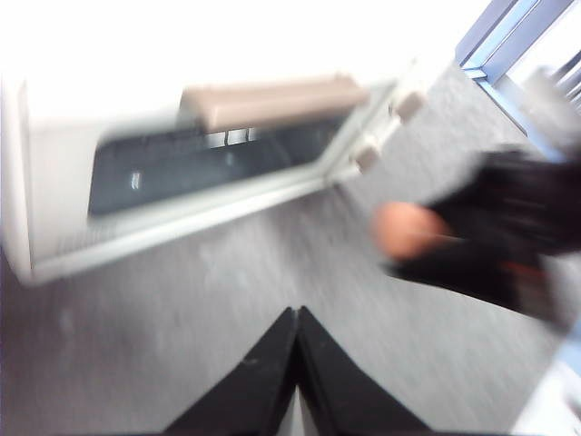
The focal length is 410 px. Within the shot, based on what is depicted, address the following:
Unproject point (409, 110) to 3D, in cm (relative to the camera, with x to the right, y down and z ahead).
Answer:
(10.8, -10.4, 39.7)

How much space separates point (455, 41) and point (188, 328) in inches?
13.14

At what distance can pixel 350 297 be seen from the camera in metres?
0.43

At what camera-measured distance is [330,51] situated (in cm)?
27.3

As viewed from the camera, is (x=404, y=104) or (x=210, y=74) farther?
(x=404, y=104)

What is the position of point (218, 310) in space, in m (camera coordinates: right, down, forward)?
(-0.070, 0.081, 0.363)

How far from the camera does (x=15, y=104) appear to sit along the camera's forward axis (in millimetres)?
171

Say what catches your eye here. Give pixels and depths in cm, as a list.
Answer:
- oven (54,182): 22.3 cm

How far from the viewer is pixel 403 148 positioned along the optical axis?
2.140 feet

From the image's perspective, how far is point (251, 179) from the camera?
1.219ft

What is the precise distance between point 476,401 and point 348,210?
0.814 feet

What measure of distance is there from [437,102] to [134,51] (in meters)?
0.72

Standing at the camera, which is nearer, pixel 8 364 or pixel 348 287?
pixel 8 364

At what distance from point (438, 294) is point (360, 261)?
109 millimetres

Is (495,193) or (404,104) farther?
(404,104)

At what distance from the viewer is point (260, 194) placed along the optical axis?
0.41m

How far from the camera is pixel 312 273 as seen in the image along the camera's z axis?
0.43 meters

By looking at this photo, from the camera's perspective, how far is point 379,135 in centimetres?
44.1
